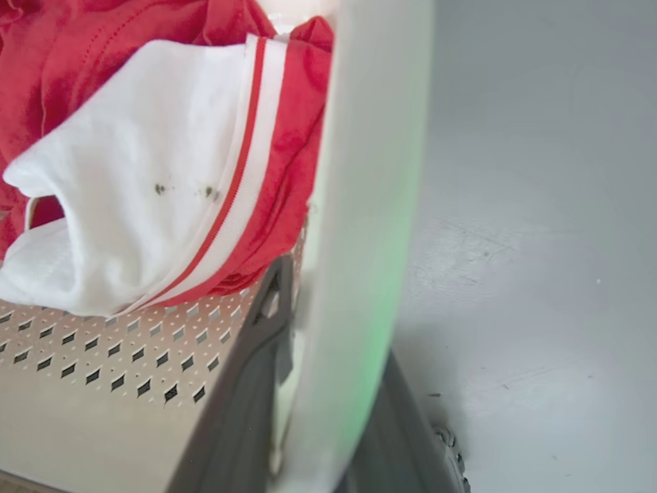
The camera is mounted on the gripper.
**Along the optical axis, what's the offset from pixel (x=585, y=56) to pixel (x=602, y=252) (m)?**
by 0.045 m

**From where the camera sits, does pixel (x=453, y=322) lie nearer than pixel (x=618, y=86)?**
No.

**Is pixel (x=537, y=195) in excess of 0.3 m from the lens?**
No.

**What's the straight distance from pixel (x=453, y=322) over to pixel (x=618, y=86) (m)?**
Around 0.160 m.

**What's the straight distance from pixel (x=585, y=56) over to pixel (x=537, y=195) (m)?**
Looks like 0.069 m.

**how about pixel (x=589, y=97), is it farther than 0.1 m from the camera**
Yes.

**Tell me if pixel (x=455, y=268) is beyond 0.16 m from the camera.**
Yes.

